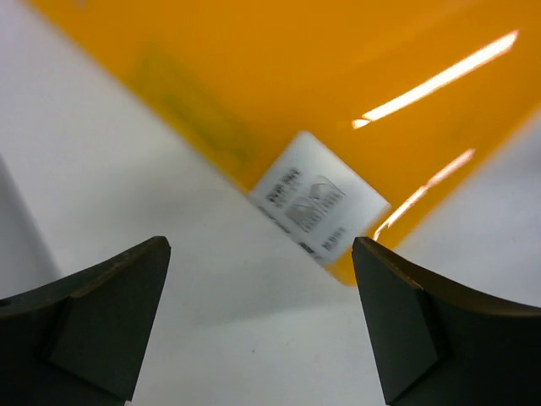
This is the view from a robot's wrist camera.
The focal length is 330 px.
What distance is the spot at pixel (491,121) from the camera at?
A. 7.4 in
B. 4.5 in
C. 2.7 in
A
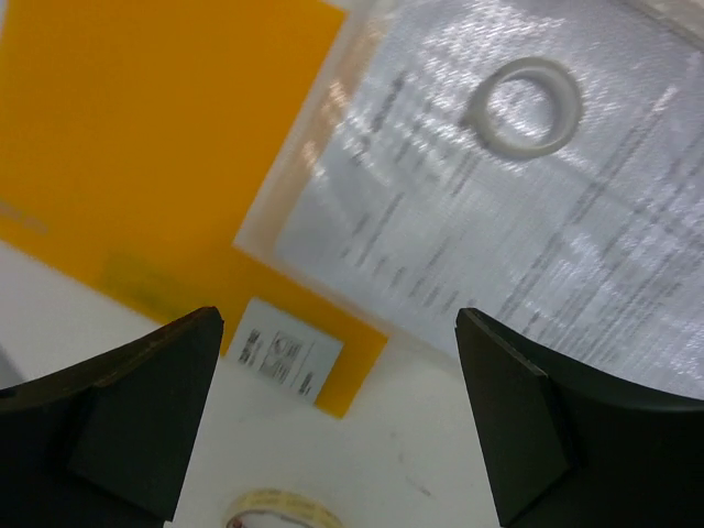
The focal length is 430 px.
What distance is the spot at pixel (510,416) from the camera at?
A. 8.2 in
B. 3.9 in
B
